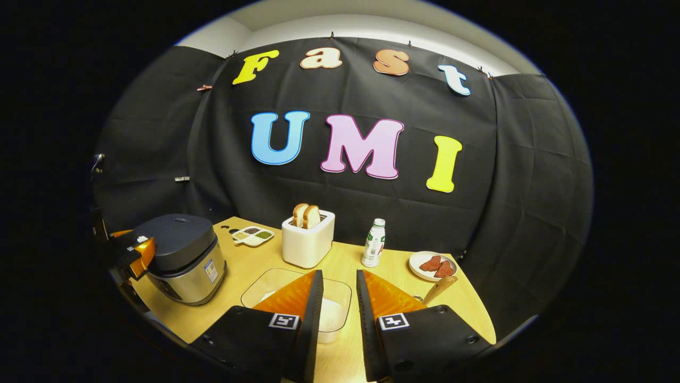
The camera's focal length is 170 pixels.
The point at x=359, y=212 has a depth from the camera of 79 cm.
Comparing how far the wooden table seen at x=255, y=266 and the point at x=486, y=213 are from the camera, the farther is the point at x=486, y=213.
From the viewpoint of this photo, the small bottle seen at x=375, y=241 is 54 cm away.
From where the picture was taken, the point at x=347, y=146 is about 75 cm away.
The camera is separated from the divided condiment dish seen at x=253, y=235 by 63 cm.
